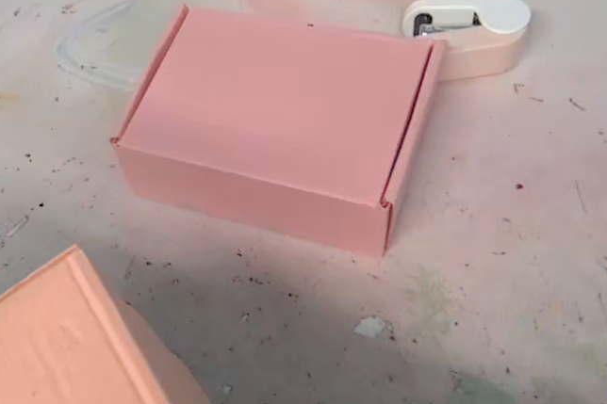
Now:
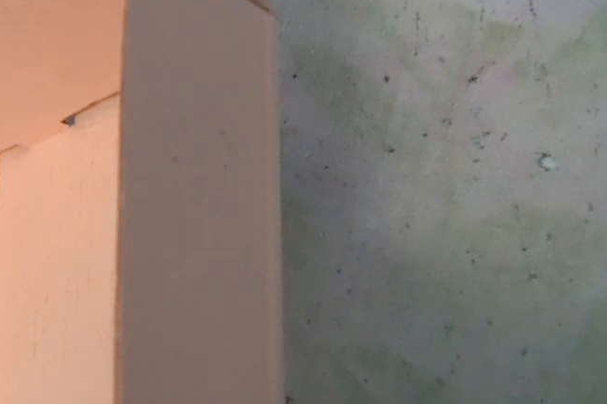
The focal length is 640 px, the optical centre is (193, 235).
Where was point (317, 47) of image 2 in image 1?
[551, 379]
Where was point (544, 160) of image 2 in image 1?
out of view
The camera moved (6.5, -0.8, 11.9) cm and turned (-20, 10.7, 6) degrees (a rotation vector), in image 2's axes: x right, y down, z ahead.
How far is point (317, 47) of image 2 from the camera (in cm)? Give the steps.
Same point in image 1: (551, 379)
Lens distortion: small, but non-square pixels can throw off triangulation
Depth ~ 18.5 cm
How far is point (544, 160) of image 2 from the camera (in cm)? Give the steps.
Same point in image 1: out of view, so can't triangulate
Depth ~ 17.4 cm
